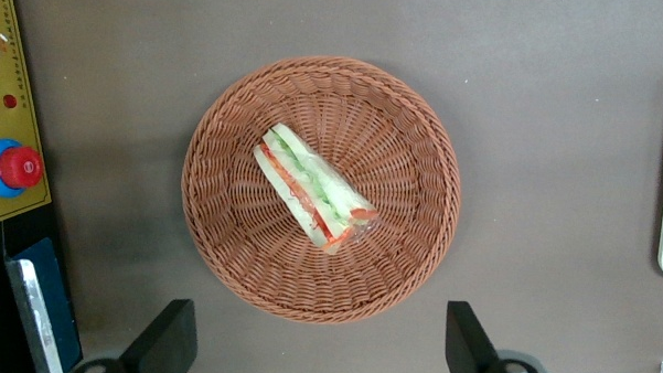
Out of the sandwich and the red button, the TCP is closer to the sandwich.
Measured from the fingertips, the round reddish-brown wicker basket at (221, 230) is 34.6 cm away.
